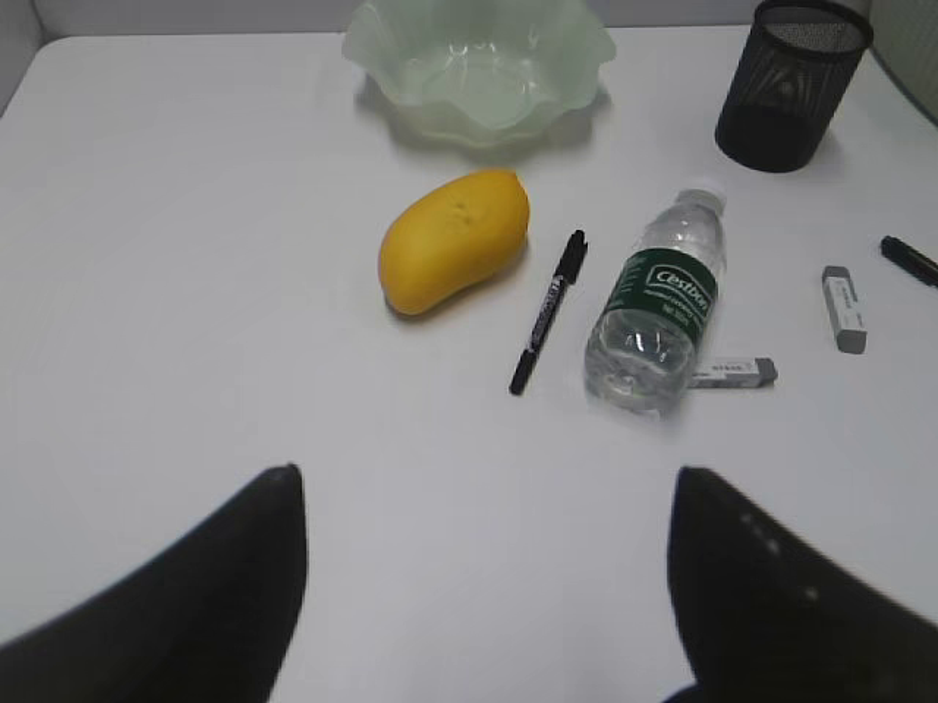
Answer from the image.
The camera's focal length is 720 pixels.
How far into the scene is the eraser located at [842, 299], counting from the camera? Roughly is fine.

Somewhere near 46 cm.

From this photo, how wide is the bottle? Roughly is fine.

That'd be about 5 cm.

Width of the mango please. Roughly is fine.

Just about 6 cm.

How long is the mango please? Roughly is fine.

I'd say 11 cm.

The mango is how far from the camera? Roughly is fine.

That's 43 cm.

